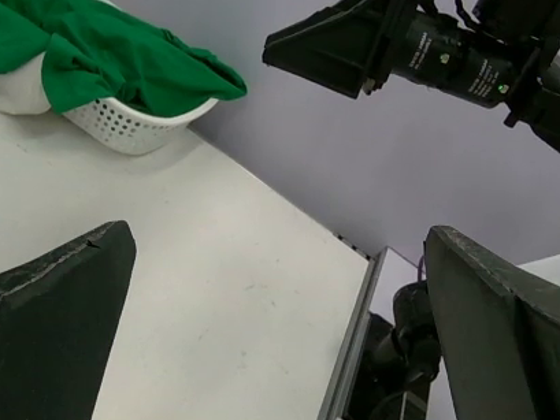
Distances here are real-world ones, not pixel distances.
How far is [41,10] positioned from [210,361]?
51.4cm

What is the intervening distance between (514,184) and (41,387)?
0.838m

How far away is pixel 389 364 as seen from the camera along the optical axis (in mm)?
663

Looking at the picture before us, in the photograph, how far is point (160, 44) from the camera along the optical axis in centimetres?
76.6

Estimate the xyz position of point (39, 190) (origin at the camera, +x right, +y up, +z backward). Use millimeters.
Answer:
(-278, 23, -625)

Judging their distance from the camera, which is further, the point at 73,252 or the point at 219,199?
the point at 219,199

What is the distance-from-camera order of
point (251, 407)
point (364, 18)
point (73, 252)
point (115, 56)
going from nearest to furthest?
point (73, 252), point (364, 18), point (251, 407), point (115, 56)

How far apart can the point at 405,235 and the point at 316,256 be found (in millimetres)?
191

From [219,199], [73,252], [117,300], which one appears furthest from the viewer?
[219,199]

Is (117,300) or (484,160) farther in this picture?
(484,160)

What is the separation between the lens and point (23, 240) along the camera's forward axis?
56.6 centimetres

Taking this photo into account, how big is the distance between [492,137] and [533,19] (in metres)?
0.437

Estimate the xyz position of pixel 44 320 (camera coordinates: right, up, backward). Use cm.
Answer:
(-4.5, -2.1, -10.5)

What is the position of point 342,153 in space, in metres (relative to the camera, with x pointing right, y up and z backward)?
(0.106, 0.095, -0.897)

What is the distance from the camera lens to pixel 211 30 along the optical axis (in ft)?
2.880

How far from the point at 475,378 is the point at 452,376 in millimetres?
18

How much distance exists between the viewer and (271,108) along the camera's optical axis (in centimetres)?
90.1

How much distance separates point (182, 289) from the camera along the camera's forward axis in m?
0.635

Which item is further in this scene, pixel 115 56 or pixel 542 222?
pixel 542 222

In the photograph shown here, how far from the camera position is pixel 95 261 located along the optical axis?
129 millimetres

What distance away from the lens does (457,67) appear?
16.62 inches

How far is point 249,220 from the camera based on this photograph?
80.1cm

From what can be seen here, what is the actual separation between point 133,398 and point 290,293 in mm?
276
